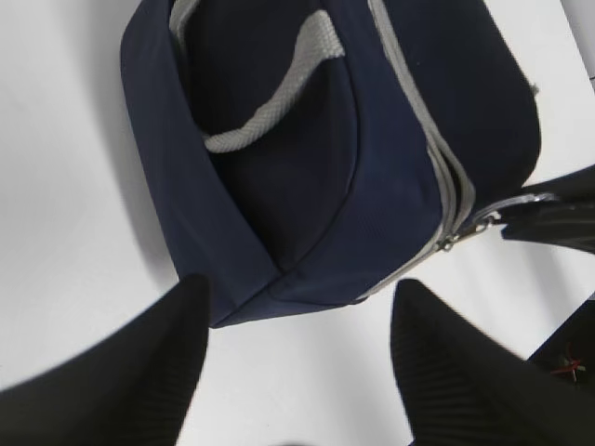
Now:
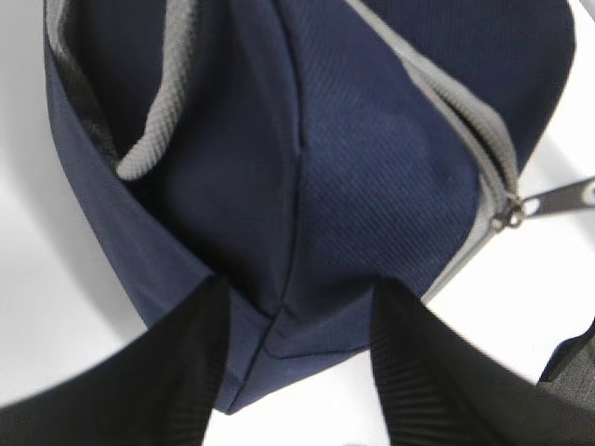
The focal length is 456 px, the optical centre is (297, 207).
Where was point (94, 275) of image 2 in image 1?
[131, 192]
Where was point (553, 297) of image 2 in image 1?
[498, 337]
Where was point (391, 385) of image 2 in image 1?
on the gripper
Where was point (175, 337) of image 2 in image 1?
on the gripper
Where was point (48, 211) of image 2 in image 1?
[110, 130]
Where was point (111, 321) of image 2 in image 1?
[133, 233]
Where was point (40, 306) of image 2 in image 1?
[82, 202]
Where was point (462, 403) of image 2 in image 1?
on the gripper
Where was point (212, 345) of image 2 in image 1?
on the gripper
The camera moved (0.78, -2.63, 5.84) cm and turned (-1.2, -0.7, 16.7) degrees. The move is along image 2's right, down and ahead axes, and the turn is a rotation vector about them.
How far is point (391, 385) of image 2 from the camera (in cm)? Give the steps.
Match in image 1: it moves with the camera, so can't triangulate
Depth: about 9.8 cm
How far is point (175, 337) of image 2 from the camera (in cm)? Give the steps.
Match in image 1: it moves with the camera, so can't triangulate
Depth: about 8.4 cm
